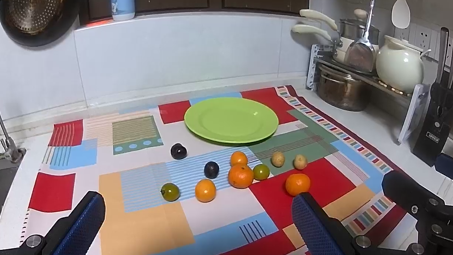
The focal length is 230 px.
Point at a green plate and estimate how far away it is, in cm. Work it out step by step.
Position in the image: (224, 119)
Opposite edges: (184, 120), (278, 120)
Apparent size = 278 - 184 = 94 px
True size: about 21.7 cm
Depth = focal length * true size / apparent size = 230 * 21.7 / 94 = 53.1 cm
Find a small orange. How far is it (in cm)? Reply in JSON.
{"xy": [298, 184], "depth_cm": 31.3}
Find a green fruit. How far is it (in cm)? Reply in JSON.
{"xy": [168, 190], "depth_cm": 32.5}
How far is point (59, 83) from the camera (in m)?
0.491
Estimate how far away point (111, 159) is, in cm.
42.1
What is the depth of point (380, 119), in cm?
54.9
